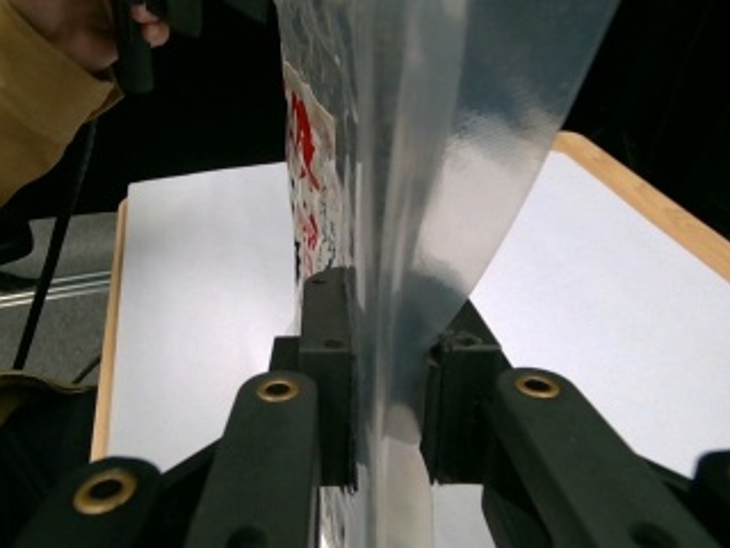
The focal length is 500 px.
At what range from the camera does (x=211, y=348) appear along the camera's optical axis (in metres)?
0.37

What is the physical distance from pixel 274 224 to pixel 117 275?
15.1 centimetres

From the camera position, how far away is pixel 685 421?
33.7 centimetres

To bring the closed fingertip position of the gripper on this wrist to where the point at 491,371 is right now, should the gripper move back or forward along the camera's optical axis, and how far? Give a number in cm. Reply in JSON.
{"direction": "back", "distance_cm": 3.2}

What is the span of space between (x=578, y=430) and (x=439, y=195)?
0.04 metres

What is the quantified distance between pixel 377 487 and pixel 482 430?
0.83 inches

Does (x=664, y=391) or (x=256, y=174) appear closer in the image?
(x=664, y=391)

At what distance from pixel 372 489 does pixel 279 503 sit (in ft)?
0.13

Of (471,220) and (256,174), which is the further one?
(256,174)

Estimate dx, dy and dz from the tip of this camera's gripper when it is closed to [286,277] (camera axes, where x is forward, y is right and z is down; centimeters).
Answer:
(31.4, -7.0, -0.4)

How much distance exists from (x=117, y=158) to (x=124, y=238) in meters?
0.98

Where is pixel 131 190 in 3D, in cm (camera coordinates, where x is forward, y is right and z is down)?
(52.1, -25.4, -9.0)

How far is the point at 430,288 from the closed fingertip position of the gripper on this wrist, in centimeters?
3.9

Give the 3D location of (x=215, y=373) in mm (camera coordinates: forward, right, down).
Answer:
(349, -107, 71)

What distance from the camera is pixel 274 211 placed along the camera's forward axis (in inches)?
19.60

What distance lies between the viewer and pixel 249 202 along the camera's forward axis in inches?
20.02

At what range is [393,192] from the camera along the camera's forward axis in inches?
2.55

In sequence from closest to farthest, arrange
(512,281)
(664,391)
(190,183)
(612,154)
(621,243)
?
1. (664,391)
2. (512,281)
3. (621,243)
4. (190,183)
5. (612,154)

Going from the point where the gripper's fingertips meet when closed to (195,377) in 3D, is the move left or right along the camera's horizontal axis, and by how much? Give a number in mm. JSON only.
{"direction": "left", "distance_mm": 123}

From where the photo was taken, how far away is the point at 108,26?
36.4 centimetres

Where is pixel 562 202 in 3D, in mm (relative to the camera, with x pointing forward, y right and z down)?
(526, 203, -75)

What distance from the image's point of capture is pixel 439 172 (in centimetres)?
6.4

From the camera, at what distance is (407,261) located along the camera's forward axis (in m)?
0.07

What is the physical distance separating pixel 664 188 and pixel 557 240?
1345 mm

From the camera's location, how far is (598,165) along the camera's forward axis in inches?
24.23

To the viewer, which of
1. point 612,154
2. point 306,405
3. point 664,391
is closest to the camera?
point 306,405

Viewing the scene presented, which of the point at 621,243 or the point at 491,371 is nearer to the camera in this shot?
the point at 491,371
